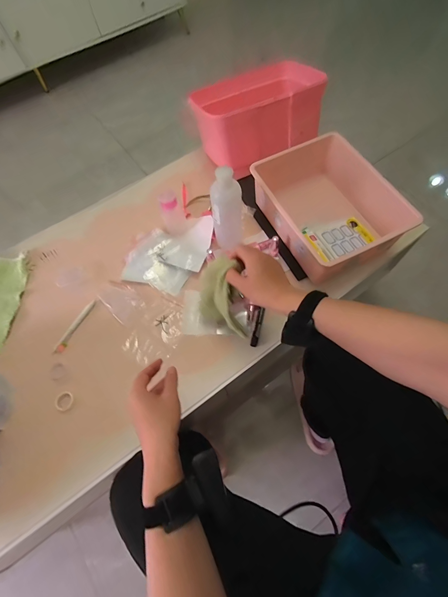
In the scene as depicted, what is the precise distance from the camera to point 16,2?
136.4 cm

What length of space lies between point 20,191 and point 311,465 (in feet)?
5.846

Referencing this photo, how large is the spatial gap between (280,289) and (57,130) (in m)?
1.802

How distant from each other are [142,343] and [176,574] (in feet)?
1.302

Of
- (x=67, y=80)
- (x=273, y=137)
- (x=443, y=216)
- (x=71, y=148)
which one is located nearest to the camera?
(x=273, y=137)

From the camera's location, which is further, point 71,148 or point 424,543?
point 71,148

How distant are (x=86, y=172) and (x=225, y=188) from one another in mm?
1218

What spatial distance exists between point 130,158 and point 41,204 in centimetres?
49.7

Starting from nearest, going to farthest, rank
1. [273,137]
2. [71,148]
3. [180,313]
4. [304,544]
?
[304,544] < [180,313] < [273,137] < [71,148]

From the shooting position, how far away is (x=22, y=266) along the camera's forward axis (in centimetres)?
70.9

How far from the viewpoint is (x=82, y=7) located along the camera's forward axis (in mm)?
1521

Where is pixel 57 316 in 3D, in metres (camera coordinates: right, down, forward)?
(-0.370, 0.041, 0.637)

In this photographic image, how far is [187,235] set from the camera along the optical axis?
2.254 ft

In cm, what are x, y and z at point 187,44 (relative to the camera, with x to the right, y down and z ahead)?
(-24.6, -173.5, 195.3)

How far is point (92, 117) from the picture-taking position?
1.582 meters

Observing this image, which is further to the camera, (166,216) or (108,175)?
(108,175)

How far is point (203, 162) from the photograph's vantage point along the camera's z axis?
0.835m

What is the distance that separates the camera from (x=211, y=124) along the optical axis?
69.5 cm

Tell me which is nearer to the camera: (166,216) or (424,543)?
(424,543)

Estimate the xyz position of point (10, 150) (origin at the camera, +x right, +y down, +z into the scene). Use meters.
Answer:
(-1.169, -0.813, 1.572)

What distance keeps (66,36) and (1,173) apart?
82.1 cm

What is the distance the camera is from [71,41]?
62.00 inches

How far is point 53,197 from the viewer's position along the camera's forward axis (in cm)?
143.3
